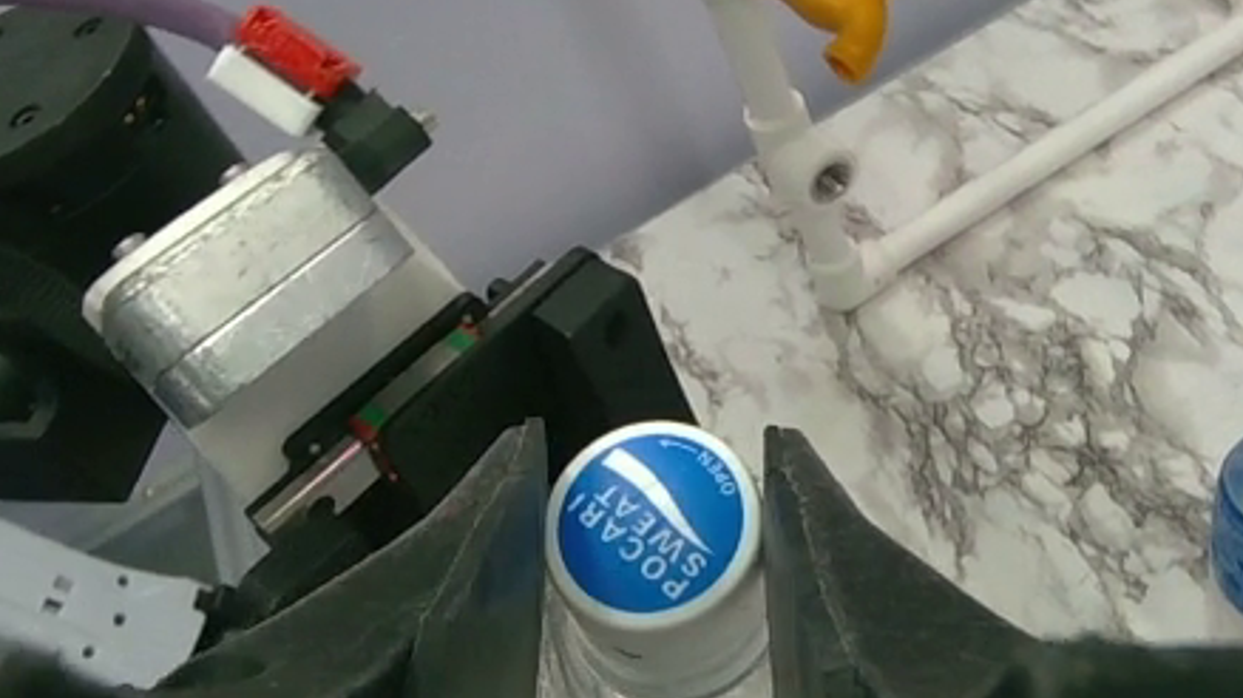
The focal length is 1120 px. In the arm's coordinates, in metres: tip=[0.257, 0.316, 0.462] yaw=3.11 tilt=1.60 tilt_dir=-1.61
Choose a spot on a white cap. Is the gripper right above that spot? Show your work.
White cap: at (654, 540)
Going straight down, the gripper lands at: (674, 468)
Gap right in the picture ≈ -0.004 m
Gap up in the picture ≈ -0.009 m
Picture right, in the arm's axes = (cos(yaw), sin(yaw)) = (cos(3.11), sin(3.11)) = (-1.000, 0.032)
Picture up, in the arm's axes = (-sin(yaw), cos(yaw)) = (-0.032, -1.000)
Move = gap right * picture right + gap up * picture up = -0.004 * (-1.000, 0.032) + (-0.009) * (-0.032, -1.000) = (0.004, 0.009) m
Target = tip + move = (0.257, 0.316) + (0.004, 0.009) = (0.261, 0.325) m
Distance to move = sqrt(0.004^2 + 0.009^2) = 0.010 m
Lined up (within 0.02 m)? 0.010 < 0.02, so yes
